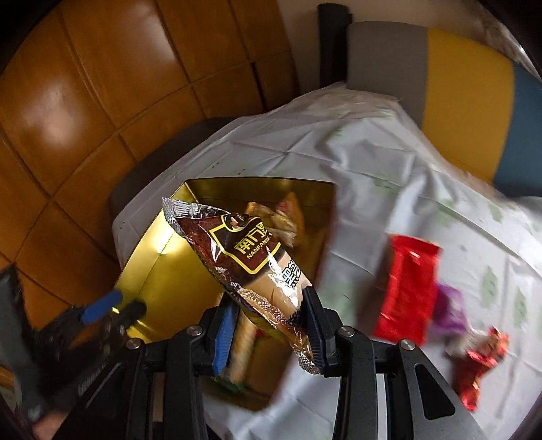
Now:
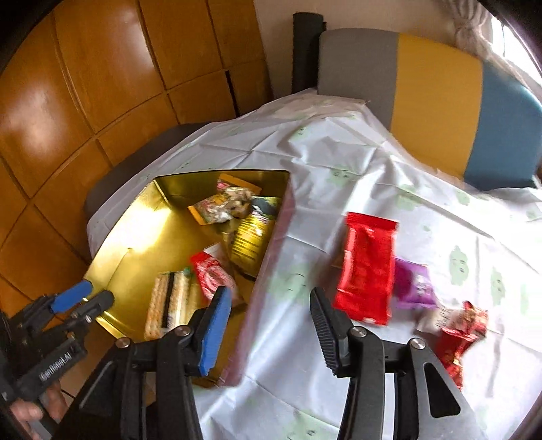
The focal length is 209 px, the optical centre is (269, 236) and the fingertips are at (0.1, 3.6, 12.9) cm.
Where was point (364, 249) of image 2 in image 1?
[408, 274]
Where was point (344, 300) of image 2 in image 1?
[387, 324]
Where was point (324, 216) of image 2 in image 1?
[367, 232]
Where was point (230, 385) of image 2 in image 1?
[272, 402]
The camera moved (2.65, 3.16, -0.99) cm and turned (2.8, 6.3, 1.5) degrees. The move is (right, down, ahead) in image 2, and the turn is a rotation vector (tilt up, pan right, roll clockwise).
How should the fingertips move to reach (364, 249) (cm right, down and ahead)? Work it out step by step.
Match in image 1: (408, 274)
Lens distortion: too large to triangulate
Depth by eye ≈ 20.1 cm
Right of the camera ≈ 9.9 cm
Down from the camera ≈ 1.3 cm
From the fingertips = (right, down, depth) - fingertips = (9.9, 1.3, 20.1) - (0.1, 3.6, 12.9) = (9.8, -2.3, 7.2) cm
Is that point where the fingertips would close? no
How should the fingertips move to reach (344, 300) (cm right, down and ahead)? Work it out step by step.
Match in image 1: (387, 324)
Lens distortion: too large to triangulate
Depth by eye ≈ 18.9 cm
Right of the camera ≈ 7.4 cm
Down from the camera ≈ 6.2 cm
From the fingertips = (right, down, depth) - fingertips = (7.4, 6.2, 18.9) - (0.1, 3.6, 12.9) = (7.3, 2.6, 6.0) cm
Is that point where the fingertips would close? no
